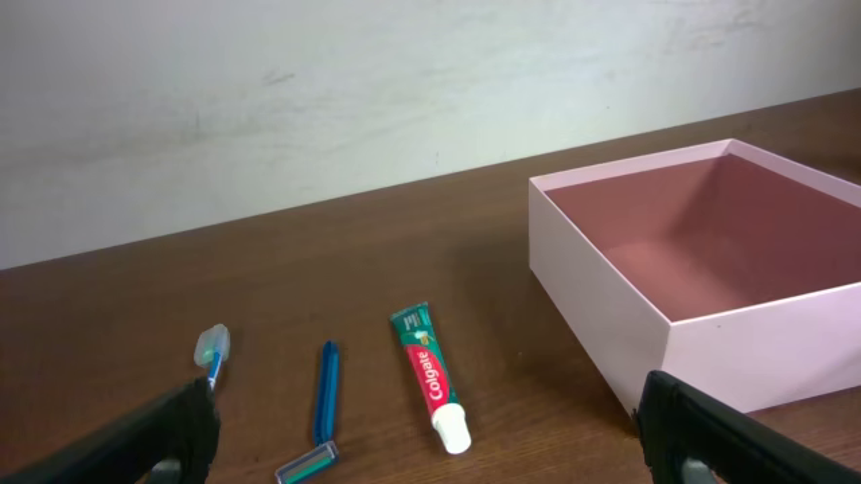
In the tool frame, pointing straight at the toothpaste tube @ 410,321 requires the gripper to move down.
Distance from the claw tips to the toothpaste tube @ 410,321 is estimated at 26.5cm.
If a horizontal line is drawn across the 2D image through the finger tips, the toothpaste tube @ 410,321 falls above it.
